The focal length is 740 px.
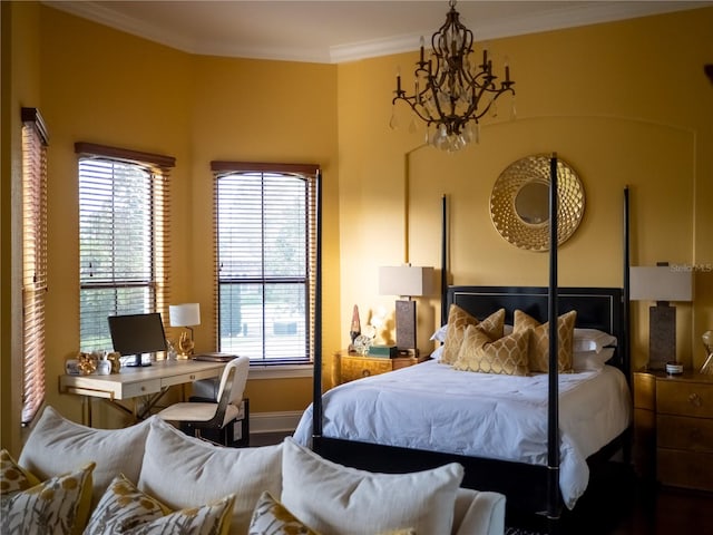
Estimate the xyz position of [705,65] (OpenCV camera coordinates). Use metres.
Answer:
(2.39, -1.38, 5.06)

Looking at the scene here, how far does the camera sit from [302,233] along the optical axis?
636 cm

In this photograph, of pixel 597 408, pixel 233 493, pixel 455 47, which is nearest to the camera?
pixel 233 493

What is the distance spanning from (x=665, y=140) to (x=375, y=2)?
228 cm

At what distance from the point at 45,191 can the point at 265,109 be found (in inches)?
82.1

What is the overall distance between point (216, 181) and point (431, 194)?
1.80 metres

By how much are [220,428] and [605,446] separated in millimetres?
2506

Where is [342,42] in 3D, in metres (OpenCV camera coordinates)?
(-0.12, -1.88, 6.20)

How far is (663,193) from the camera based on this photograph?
17.1 feet

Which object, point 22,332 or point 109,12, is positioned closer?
point 22,332

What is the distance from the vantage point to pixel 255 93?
248 inches

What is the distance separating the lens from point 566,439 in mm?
3711

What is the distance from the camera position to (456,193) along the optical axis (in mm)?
5973

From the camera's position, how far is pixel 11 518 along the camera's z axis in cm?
231

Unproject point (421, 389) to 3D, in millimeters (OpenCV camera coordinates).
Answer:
(379, 709, 4301)

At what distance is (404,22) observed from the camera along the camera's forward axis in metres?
5.73

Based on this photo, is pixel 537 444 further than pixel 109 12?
No

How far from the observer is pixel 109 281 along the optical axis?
5.48 meters

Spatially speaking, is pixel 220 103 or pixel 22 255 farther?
pixel 220 103

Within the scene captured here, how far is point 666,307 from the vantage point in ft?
16.7

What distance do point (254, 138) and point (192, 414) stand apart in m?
2.39

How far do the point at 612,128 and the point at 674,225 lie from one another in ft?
2.74

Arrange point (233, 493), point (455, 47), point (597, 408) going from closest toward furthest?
point (233, 493), point (455, 47), point (597, 408)
